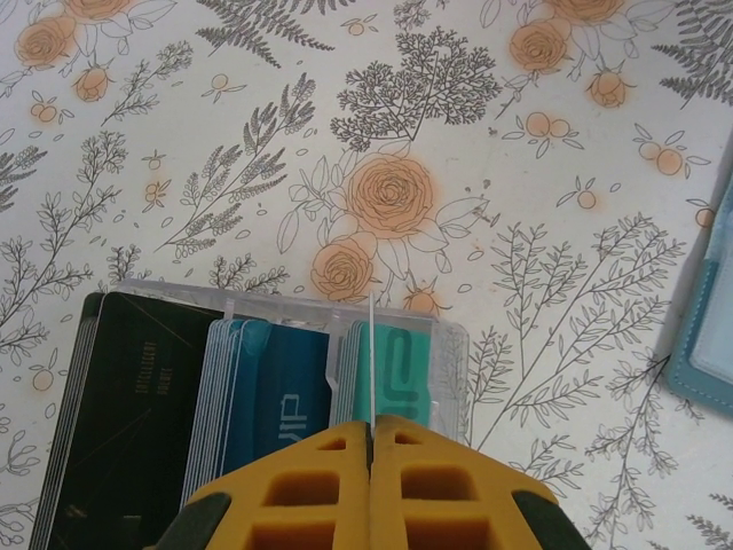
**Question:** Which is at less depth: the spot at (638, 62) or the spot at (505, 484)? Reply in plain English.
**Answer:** For the spot at (638, 62) versus the spot at (505, 484), closer to the camera is the spot at (505, 484).

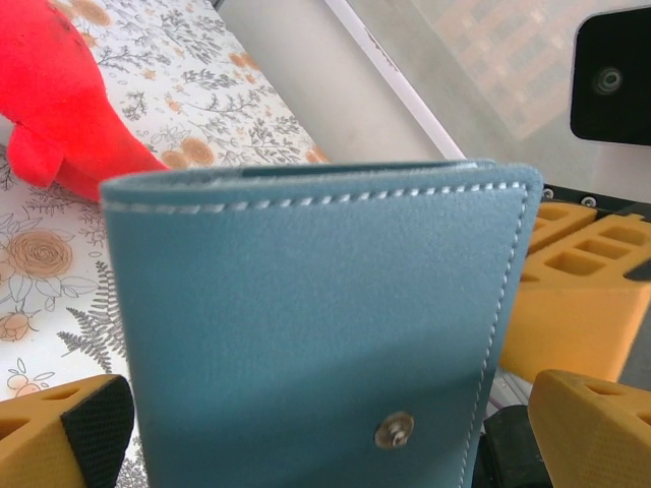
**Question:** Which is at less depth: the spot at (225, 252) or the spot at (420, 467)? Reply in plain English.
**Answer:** For the spot at (225, 252) versus the spot at (420, 467), closer to the camera is the spot at (225, 252).

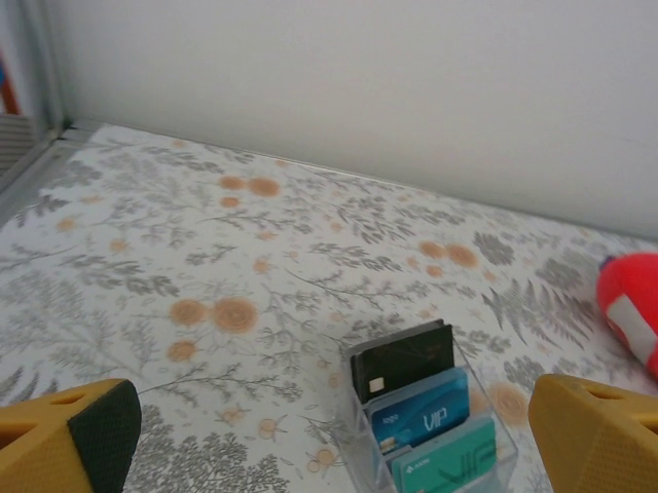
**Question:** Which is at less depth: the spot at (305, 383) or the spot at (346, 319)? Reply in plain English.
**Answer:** For the spot at (305, 383) versus the spot at (346, 319), closer to the camera is the spot at (305, 383).

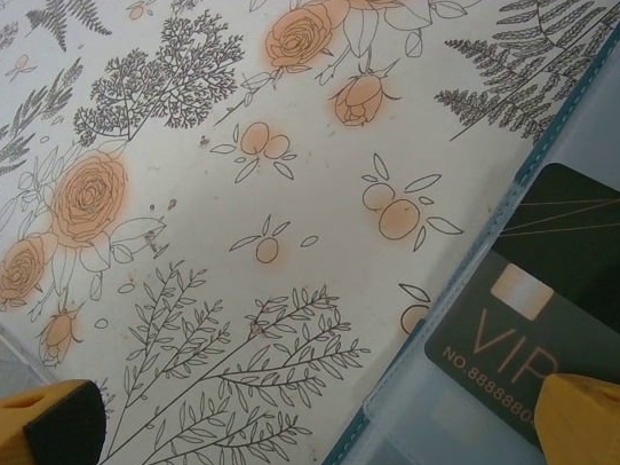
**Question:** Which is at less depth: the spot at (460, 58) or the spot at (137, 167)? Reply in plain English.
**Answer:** For the spot at (460, 58) versus the spot at (137, 167), closer to the camera is the spot at (460, 58).

